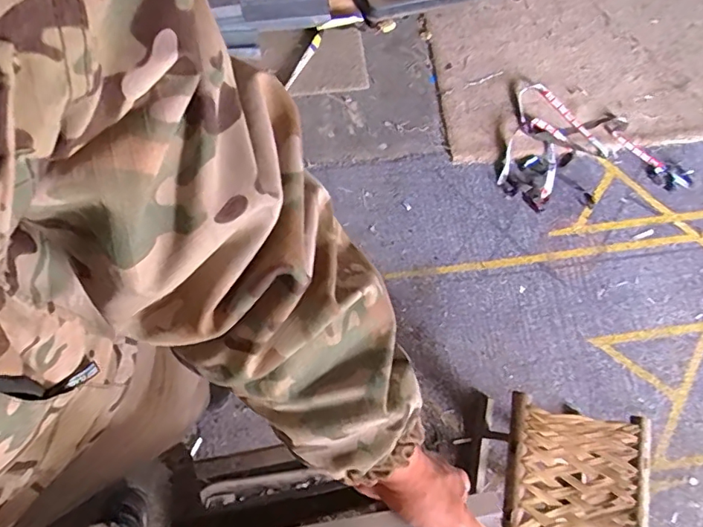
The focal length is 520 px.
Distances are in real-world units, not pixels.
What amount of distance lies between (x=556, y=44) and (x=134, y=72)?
1491mm

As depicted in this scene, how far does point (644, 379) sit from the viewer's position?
1128 millimetres

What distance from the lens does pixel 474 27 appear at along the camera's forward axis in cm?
145.2

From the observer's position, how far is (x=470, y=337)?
118.9 cm

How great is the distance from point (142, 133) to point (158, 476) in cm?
110.0

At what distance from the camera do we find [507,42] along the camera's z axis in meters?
1.43

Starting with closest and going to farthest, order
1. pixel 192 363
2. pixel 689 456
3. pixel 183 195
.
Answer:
1. pixel 183 195
2. pixel 192 363
3. pixel 689 456

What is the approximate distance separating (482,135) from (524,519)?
2.913 feet

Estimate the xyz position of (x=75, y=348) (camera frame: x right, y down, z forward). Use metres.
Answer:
(-0.202, 0.062, 0.379)

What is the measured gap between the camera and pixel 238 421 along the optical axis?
1128 mm

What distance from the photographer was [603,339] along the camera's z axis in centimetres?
116.5

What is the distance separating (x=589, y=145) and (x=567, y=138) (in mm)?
53

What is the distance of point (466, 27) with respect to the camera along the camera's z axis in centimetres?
145.0

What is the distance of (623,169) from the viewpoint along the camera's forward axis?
125.4 cm

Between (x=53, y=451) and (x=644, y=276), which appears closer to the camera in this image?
(x=53, y=451)

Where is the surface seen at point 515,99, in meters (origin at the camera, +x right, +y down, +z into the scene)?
(0.429, -0.428, 1.346)

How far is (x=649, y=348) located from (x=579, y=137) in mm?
534

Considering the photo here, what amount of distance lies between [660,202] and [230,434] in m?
1.12

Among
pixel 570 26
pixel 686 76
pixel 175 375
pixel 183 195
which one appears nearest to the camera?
pixel 183 195

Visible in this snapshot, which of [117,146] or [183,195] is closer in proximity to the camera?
[117,146]

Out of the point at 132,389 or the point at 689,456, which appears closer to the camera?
the point at 132,389

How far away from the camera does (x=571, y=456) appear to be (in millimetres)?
877

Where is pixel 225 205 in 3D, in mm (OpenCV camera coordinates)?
(-53, -24, 215)
